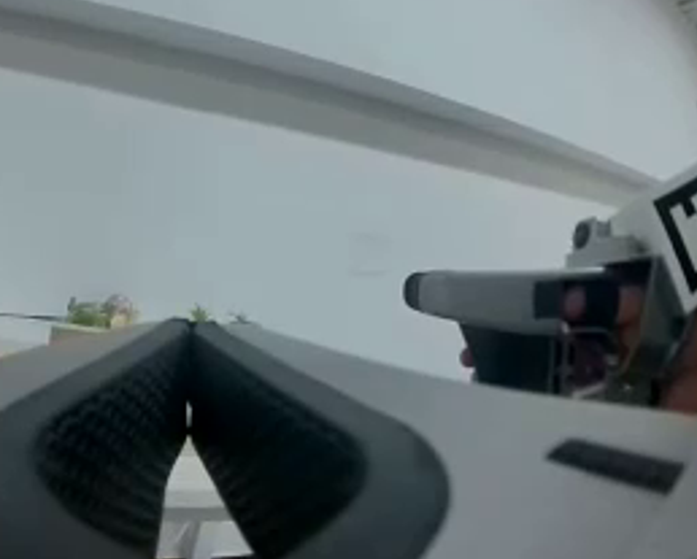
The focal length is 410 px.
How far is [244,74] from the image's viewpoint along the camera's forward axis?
0.968 meters

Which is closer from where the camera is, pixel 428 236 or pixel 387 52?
pixel 387 52

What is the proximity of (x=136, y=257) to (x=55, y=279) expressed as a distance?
0.658ft

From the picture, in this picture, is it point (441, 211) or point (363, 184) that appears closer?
point (363, 184)

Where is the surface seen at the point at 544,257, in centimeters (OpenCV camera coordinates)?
(81.9, -5.3, 182.3)

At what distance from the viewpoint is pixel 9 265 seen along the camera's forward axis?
2.382 ft

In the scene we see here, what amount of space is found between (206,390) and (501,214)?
1648 millimetres

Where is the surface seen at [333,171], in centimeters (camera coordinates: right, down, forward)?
(-3.3, -30.0, 116.8)

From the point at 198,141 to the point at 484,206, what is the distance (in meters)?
1.070

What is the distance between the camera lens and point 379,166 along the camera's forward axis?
1.260 metres

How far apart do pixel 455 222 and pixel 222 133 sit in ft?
2.833

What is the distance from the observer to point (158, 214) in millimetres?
904

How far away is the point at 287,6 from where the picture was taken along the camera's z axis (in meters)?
0.851

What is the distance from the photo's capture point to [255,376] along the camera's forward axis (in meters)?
0.092

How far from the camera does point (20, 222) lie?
721mm

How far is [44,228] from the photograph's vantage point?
756 mm

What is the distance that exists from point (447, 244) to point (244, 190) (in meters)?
0.743

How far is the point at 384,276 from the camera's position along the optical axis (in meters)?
1.325

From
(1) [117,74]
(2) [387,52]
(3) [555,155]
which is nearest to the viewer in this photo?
(1) [117,74]

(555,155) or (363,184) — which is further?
(555,155)

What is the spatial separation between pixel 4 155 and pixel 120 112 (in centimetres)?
30.5

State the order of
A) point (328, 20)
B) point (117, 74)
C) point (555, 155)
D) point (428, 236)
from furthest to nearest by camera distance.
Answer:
point (555, 155) > point (428, 236) > point (328, 20) > point (117, 74)

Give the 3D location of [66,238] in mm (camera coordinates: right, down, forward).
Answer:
(-627, -54, 789)
